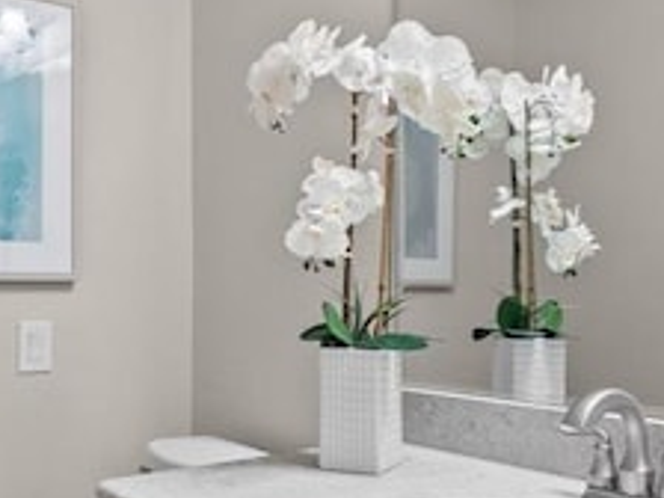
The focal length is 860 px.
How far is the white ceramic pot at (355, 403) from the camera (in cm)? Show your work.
Opposite edges: (360, 348), (360, 473)
Actual span ≈ 20.5 cm
Span in the image = 473 − 348 = 125 px
Distance from the camera = focal length × actual span ÷ span in the image = 860 × 20.5 ÷ 125 = 141.0 cm
